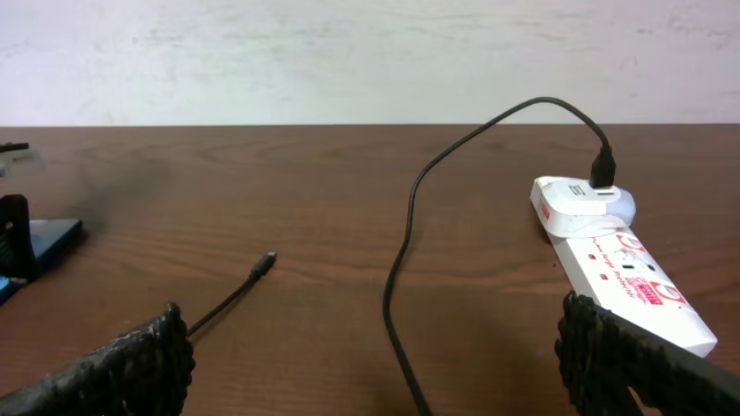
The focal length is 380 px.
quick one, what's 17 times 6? 17 times 6 is 102.
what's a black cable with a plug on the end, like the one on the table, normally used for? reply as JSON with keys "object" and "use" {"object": "black cable", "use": "connecting devices to carry power or data"}
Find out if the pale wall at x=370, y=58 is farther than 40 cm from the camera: Yes.
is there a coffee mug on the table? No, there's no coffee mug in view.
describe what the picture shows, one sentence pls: A brown wood-grain tabletop against a pale wall, with a black cable running to a white device on a white and red box, a loose cable end to the left, a partly visible blue item at the left edge and dark gripper fingers at the bottom.
